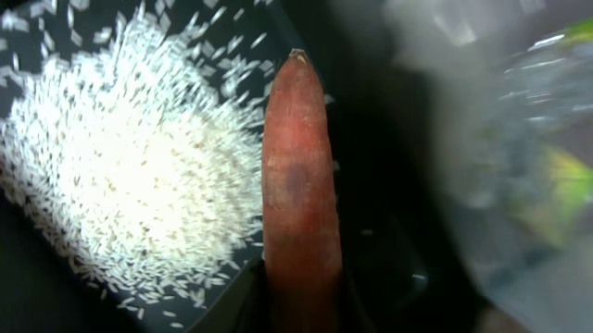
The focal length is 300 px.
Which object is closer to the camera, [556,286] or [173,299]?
[173,299]

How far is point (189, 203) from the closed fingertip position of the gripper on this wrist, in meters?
0.09

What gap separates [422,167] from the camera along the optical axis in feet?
0.60

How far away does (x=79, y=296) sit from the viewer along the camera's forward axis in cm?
15.7

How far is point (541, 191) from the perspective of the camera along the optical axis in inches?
7.81

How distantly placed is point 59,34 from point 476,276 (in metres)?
0.28

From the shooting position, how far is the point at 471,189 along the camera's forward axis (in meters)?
0.19

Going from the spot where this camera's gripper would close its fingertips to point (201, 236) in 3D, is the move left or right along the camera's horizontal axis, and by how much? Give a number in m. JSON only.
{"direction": "left", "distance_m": 0.053}

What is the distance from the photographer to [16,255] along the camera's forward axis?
14.3cm

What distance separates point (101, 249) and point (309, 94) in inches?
5.59

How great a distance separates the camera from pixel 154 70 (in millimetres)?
153

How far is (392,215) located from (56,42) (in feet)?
0.66

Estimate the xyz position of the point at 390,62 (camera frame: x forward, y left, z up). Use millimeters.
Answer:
(171, -52, 60)

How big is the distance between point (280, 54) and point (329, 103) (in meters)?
0.04

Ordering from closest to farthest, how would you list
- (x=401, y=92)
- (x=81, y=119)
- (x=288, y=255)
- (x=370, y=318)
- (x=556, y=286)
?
(x=370, y=318) < (x=288, y=255) < (x=81, y=119) < (x=401, y=92) < (x=556, y=286)

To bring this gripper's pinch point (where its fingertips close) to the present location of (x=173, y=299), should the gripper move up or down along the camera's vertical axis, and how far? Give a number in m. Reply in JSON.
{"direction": "down", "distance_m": 0.041}

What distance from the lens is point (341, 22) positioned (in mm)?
164

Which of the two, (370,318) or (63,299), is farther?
(63,299)

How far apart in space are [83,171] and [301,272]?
0.14 meters

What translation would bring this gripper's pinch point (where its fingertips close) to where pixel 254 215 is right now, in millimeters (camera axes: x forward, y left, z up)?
(73, 24, 6)

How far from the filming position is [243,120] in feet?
0.53

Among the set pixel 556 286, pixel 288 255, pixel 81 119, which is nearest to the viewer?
pixel 288 255

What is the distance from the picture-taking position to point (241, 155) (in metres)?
0.16

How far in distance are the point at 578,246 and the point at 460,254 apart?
9.0 centimetres

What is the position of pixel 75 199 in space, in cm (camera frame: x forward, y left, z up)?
(15.4, 11.5, -1.7)

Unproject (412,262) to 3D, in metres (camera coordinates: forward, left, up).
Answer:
(0.189, -0.072, -0.060)

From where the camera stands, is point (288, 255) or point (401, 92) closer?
point (288, 255)
